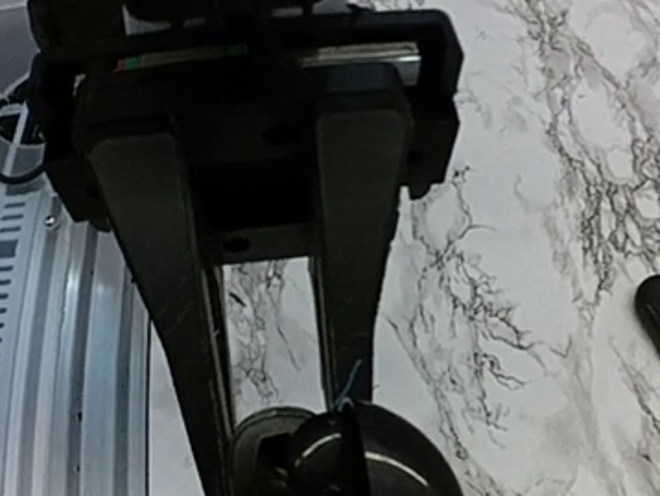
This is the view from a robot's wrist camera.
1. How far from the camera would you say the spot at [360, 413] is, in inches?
4.1 in
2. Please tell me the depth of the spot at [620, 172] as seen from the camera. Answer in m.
0.464 m
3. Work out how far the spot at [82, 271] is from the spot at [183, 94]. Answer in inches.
12.2 in
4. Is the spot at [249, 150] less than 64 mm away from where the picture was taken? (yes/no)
no
